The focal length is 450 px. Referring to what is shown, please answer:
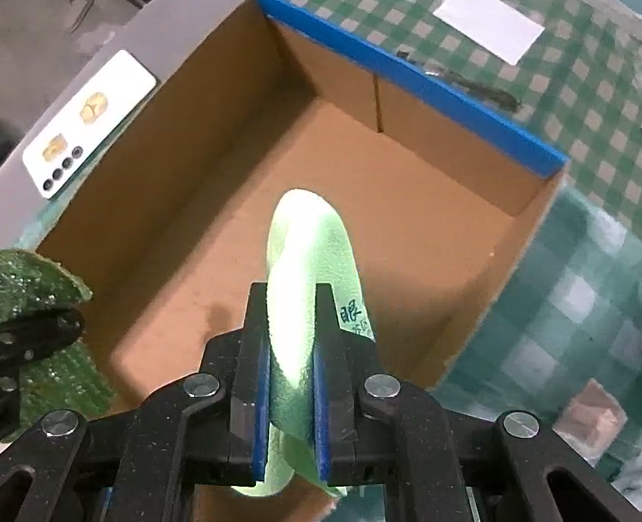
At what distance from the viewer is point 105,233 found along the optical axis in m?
0.298

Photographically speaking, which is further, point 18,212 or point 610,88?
point 610,88

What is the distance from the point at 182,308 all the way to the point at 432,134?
0.743 feet

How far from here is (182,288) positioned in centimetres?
34.7

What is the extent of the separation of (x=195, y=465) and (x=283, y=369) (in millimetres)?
35

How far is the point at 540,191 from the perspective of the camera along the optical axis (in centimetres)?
24.6

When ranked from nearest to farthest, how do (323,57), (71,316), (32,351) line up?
1. (32,351)
2. (71,316)
3. (323,57)

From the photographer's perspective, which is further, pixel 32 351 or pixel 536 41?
pixel 536 41

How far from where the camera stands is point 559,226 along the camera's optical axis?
313mm

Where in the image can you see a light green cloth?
(309, 266)

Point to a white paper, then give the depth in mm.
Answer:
[490,21], 718 mm

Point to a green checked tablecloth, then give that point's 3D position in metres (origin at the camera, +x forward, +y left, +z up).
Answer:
[636, 119], at (0.633, -0.566, 0.219)

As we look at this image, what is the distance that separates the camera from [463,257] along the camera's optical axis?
1.046 feet

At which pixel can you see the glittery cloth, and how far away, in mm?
[26,297], 149 mm

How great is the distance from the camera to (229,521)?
0.288m

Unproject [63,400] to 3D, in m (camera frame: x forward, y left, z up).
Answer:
(0.178, 0.115, -0.069)

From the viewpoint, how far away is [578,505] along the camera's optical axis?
5.7cm

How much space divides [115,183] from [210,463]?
0.253m

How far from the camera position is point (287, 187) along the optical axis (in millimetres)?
349

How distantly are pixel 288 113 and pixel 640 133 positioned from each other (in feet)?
2.151

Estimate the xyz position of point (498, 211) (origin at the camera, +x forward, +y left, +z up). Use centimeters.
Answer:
(31.8, -13.3, 3.3)
